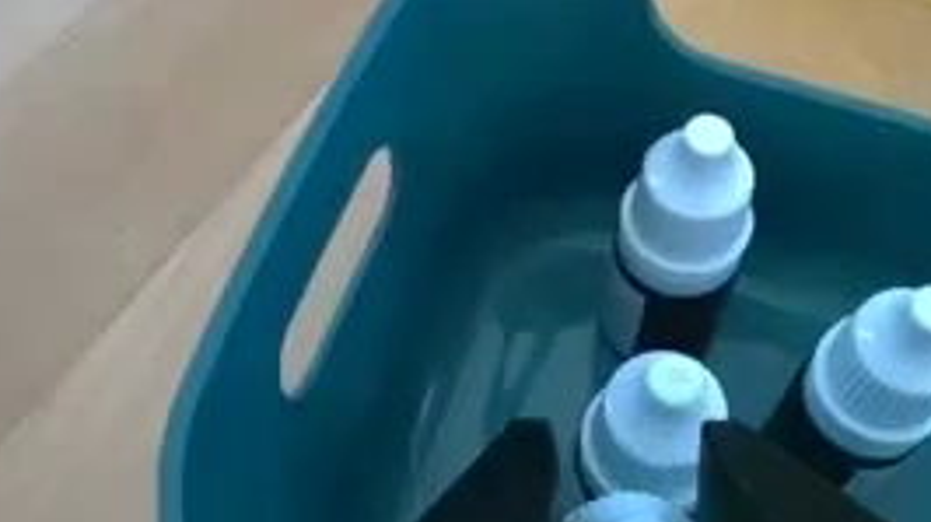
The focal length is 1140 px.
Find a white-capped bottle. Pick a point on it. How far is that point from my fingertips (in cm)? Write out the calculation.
Where the fingertips would meet: pixel (619, 472), depth ≈ 11.0 cm
White-capped bottle: pixel (687, 204), depth ≈ 14.1 cm
Ahead = object depth - fingertip depth = 14.1 - 11.0 = 3.1 cm
Right of the fingertips ≈ 1.1 cm
Down from the fingertips ≈ -2.8 cm
Distance = sqrt(ahead^2 + right^2 + down^2) = sqrt(3.1^2 + 1.1^2 + (-2.8)^2) = 4.3 cm
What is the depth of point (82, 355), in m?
0.176
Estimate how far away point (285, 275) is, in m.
0.123
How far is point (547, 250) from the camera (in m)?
0.179
